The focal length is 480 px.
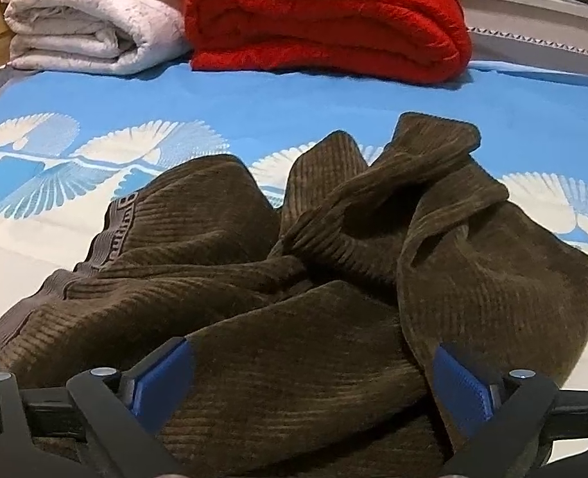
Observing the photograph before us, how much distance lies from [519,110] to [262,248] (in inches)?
23.23

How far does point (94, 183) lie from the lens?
60.8 cm

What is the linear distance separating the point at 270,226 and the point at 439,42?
0.553 meters

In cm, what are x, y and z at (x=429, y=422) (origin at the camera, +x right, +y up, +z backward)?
(9.7, -13.4, -32.3)

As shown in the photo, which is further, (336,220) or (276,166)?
(276,166)

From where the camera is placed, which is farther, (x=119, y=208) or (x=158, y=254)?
(x=119, y=208)

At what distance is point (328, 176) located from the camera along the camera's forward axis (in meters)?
0.478

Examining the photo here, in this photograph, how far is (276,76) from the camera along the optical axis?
2.942ft

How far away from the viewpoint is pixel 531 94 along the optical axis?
33.05 inches

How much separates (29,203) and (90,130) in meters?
0.220

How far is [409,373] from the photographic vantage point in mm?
332

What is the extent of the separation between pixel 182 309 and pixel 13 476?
0.930 feet

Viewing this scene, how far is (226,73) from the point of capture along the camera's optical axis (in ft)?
3.039

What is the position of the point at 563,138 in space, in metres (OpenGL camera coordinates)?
(0.440, 0.165, -0.688)

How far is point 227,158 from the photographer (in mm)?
505

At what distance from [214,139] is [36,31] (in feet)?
2.373

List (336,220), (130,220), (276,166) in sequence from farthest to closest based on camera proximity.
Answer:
(276,166)
(130,220)
(336,220)

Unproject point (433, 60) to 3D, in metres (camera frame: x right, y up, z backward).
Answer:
(0.255, 0.330, -0.819)

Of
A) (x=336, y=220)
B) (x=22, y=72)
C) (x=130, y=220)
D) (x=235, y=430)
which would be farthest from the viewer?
(x=22, y=72)

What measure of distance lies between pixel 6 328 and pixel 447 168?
17.99 inches

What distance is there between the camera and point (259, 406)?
303mm

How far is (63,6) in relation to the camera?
3.007 ft
